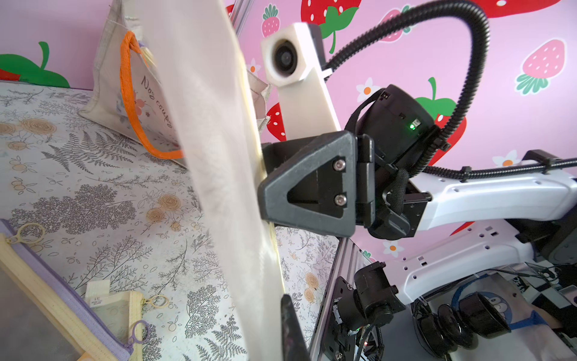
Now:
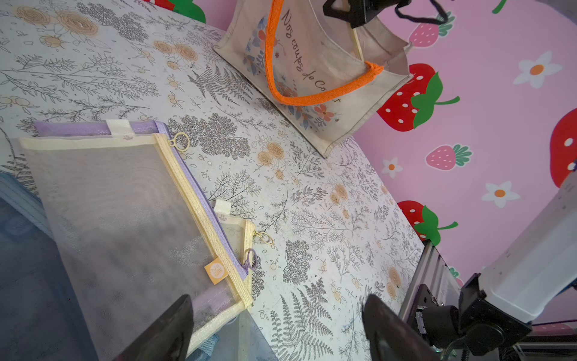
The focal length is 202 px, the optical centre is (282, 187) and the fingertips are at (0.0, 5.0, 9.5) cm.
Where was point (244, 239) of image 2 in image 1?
[129, 313]
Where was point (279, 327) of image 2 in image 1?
out of view
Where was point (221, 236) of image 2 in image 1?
[93, 325]
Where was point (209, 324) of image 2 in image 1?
out of view
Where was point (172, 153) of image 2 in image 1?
[13, 252]
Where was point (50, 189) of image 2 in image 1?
out of view
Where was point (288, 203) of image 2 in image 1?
[189, 252]
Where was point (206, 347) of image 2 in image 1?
out of view
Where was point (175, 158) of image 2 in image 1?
[18, 258]
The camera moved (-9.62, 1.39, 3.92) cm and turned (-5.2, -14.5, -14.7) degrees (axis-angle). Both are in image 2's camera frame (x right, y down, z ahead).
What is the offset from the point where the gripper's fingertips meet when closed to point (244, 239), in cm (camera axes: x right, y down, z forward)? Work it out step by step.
In image 1: (129, 313)
Lens distortion: small
Without the rotation = (129, 313) rotated by (5.2, 14.5, 14.7) degrees = (183, 244)
Shift in x = 183 - 244 = -61 px
Pixels from centre = 183 - 282 = -99 px
Depth = (focal length * move right - pixels from centre * move ahead) / shift = (202 * (-9.62) - (-99) * 3.92) / (-61) = (-1943.24 - (-388.08)) / (-61) = -1555.16 / (-61) = 25.5 cm
Right of the camera: about -4.7 cm
Down from the camera: about 6.1 cm
From the fingertips = (right, down, depth) - fingertips = (-4.7, 6.1, 25.5) - (0.0, 5.0, 9.5) = (-4.7, 1.1, 16.0) cm
Is that point where the fingertips would close? no
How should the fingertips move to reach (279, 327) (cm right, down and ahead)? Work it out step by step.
In image 1: out of view, so can't triangulate
Depth: about 23.9 cm
Right of the camera: about -0.3 cm
Down from the camera: about 15.5 cm
From the fingertips = (right, down, depth) - fingertips = (-0.3, 15.5, 23.9) - (0.0, 5.0, 9.5) = (-0.3, 10.5, 14.4) cm
Is that point where the fingertips would close? no
